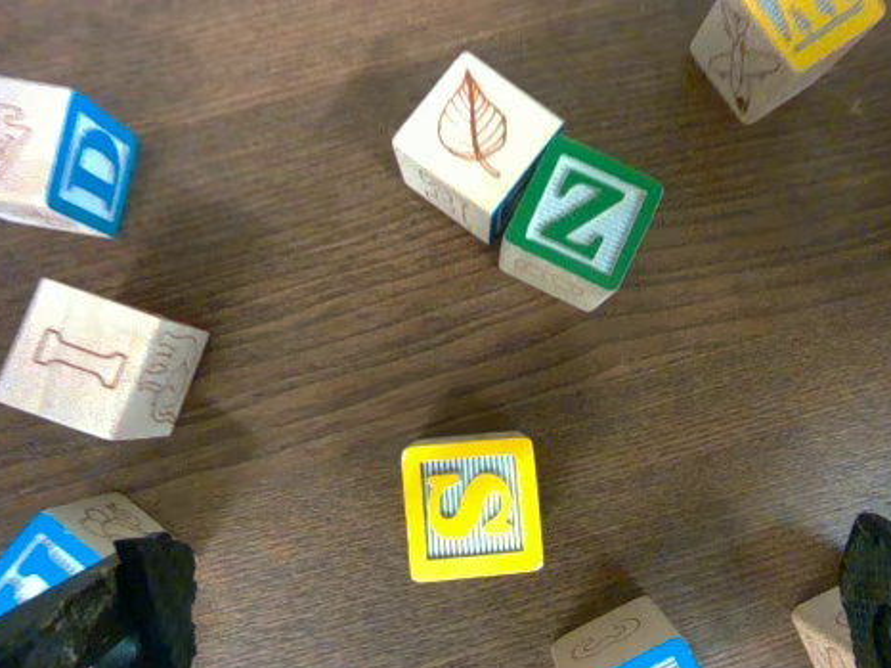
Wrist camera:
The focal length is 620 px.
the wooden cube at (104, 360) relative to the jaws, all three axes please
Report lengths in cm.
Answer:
9.3cm left, 0.4cm up and 6.0cm forward
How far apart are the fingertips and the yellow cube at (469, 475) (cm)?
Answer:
5.0cm
